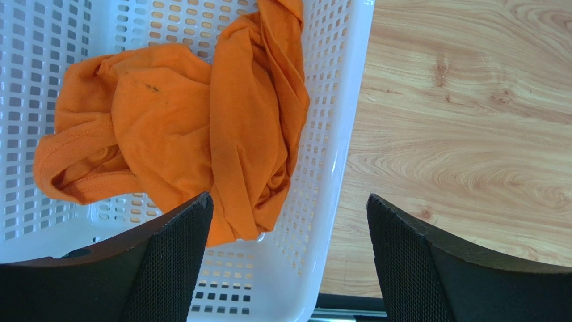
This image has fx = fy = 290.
Query: If this photo were printed and then turned round through a full circle, which side would the orange cloth seen at (177, 126) be on, left or right?
[A] right
[B] left
Result: B
Query: If you covered the left half of this photo with your hand, would most of the orange cloth seen at (177, 126) still be visible?
[A] yes
[B] no
Result: B
